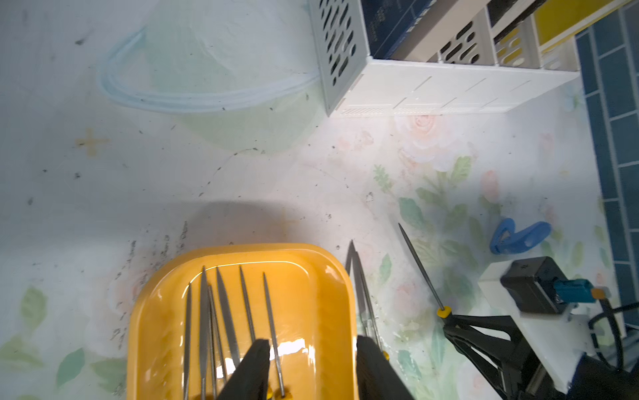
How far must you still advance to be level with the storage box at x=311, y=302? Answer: 11.9 centimeters
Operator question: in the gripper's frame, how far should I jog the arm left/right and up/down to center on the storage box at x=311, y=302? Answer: left: 0.1 centimeters, then down: 10.6 centimeters
